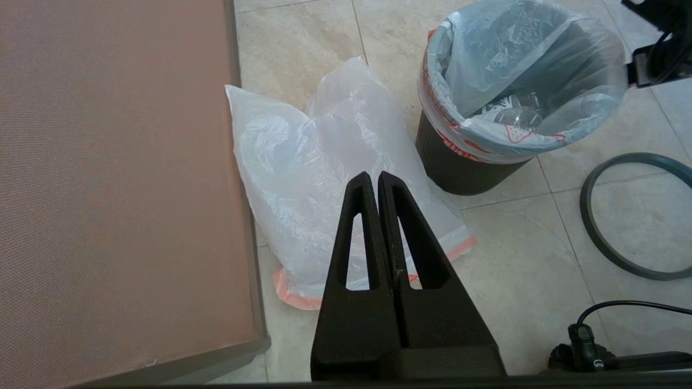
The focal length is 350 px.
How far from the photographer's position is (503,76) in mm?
549

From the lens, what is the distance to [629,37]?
2.664 ft

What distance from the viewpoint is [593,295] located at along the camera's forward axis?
2.141 ft

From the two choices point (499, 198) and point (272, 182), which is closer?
point (272, 182)

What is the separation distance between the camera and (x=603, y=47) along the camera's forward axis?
48.7cm

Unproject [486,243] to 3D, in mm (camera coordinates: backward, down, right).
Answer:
(-691, 89, 277)

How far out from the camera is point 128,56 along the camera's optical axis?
0.378m

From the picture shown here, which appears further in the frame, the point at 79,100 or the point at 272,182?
the point at 272,182

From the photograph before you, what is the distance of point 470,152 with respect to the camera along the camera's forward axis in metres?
0.478

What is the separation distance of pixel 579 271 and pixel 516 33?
45.6cm

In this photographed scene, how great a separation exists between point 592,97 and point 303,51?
0.640 m

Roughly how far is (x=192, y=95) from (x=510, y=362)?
689 mm

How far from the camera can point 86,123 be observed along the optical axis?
13.14 inches

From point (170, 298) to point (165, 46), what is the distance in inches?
12.38

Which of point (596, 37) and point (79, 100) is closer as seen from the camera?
point (79, 100)

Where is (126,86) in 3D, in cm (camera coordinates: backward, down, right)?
(-37.2, -12.0, -23.4)

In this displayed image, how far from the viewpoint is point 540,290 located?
660mm

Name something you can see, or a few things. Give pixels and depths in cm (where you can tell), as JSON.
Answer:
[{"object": "flat new bag", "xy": [324, 162], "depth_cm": 63.0}, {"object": "grey hoop", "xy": [594, 227]}, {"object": "small black bin", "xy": [459, 173], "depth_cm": 59.4}, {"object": "translucent bag", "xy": [519, 71], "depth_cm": 53.7}]
